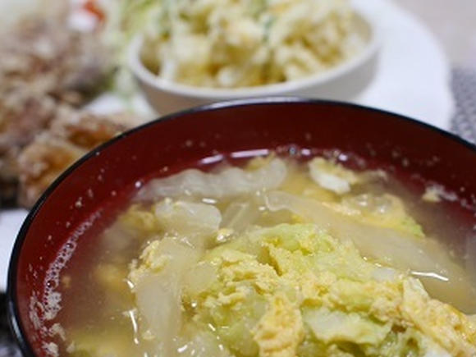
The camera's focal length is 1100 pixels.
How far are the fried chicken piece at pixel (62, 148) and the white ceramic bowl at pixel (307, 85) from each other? Around 8.6 centimeters
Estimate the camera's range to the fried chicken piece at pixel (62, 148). Around 34.5 centimeters
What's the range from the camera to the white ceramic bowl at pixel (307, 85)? Around 37.3 centimeters
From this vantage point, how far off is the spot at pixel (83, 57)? Around 41.4 centimeters
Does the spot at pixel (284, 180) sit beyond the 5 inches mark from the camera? Yes
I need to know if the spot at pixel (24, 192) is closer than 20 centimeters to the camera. No
